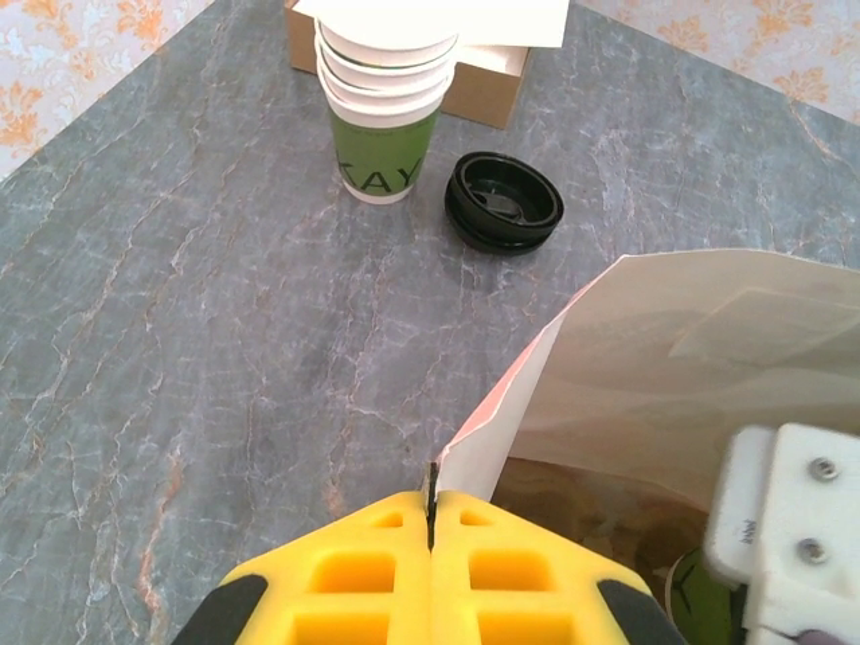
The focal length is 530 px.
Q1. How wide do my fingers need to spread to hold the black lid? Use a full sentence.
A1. The black lid has a width of 8.6 cm.

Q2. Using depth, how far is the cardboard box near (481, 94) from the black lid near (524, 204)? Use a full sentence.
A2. A string stretched from the cardboard box near (481, 94) to the black lid near (524, 204) would measure 10.7 cm.

